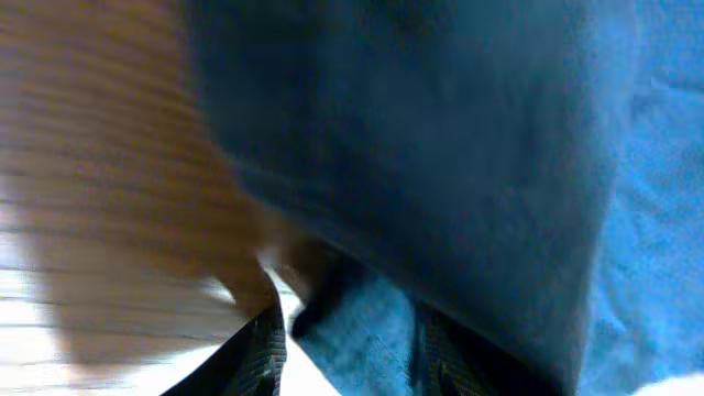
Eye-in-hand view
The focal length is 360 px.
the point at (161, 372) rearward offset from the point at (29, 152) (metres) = 0.023
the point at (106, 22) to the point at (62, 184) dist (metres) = 0.032
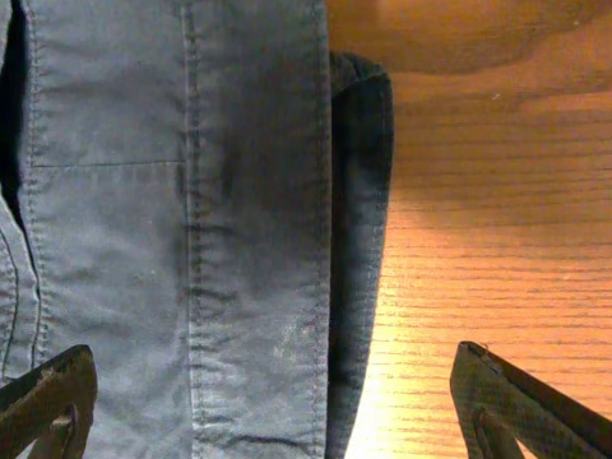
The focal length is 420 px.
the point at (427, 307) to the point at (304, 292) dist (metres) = 0.046
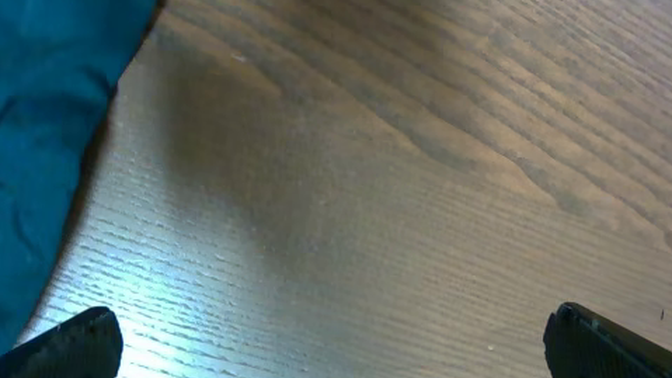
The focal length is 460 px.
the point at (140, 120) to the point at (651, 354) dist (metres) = 0.189
